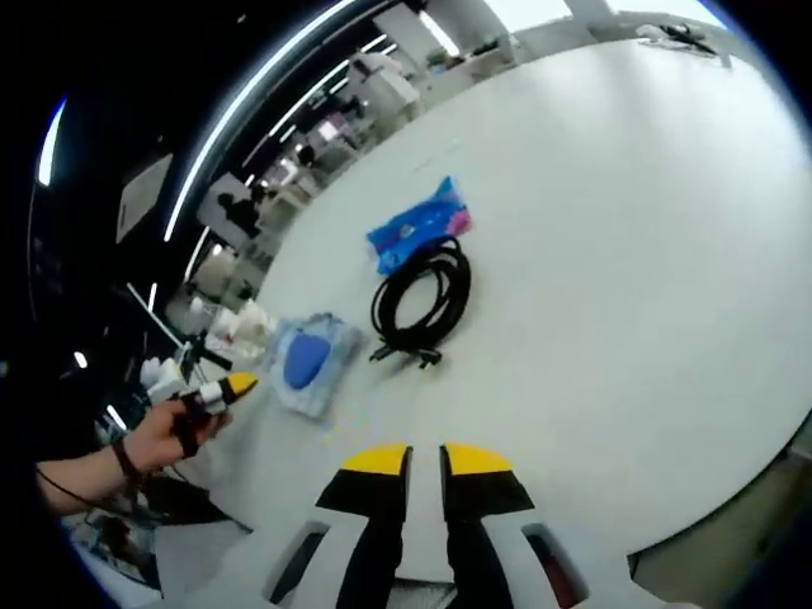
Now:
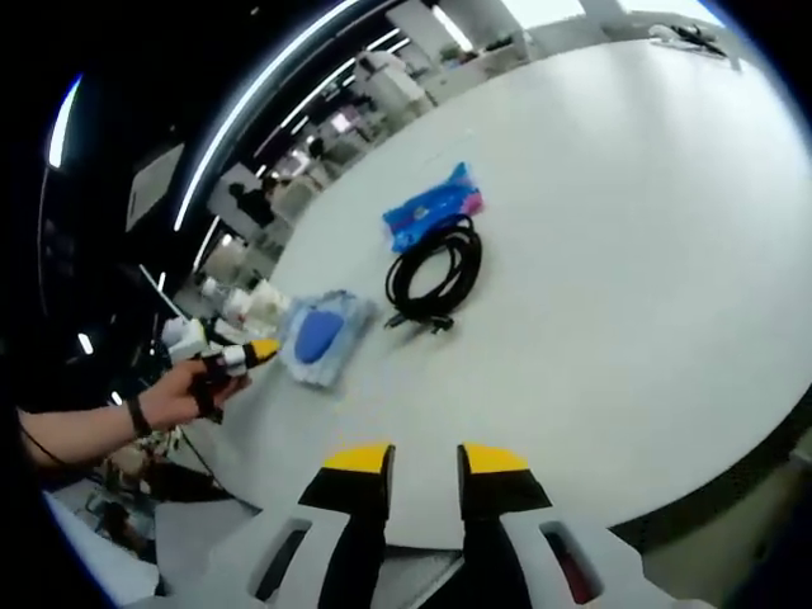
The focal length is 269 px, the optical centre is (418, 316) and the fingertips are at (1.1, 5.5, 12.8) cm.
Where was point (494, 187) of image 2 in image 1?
[481, 197]
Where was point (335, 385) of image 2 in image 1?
[324, 416]
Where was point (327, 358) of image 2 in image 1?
[316, 386]
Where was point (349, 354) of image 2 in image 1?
[337, 383]
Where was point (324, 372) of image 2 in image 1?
[312, 402]
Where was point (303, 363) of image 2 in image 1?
[292, 389]
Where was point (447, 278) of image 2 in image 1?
[434, 307]
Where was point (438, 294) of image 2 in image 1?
[425, 325]
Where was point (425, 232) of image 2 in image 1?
[411, 253]
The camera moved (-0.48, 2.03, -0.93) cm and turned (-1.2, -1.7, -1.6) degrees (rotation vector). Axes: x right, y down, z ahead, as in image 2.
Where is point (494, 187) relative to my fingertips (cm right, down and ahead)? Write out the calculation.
Same point in image 1: (481, 197)
Lens distortion: too large to triangulate
Depth ~ 27.4 cm
Right of the camera ~ 8.6 cm
Down from the camera ~ -14.8 cm
Offset = (right, down, depth) - fingertips = (8.6, -14.8, 27.4) - (1.1, 5.5, 12.8) = (7.5, -20.3, 14.6) cm
Between the fingers? no
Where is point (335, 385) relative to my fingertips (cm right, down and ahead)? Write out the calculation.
Same point in image 1: (324, 416)
Lens distortion: too large to triangulate
Depth ~ 26.2 cm
Right of the camera ~ -8.6 cm
Down from the camera ~ 7.2 cm
Offset = (right, down, depth) - fingertips = (-8.6, 7.2, 26.2) - (1.1, 5.5, 12.8) = (-9.7, 1.7, 13.4) cm
Between the fingers? no
